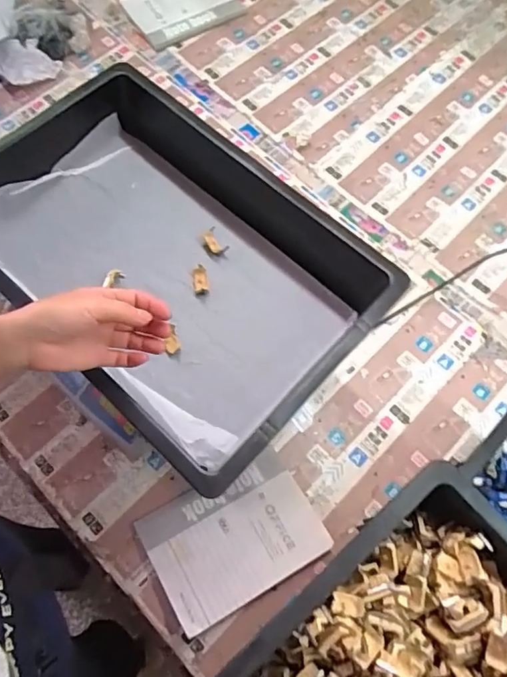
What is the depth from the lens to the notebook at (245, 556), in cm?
61.7
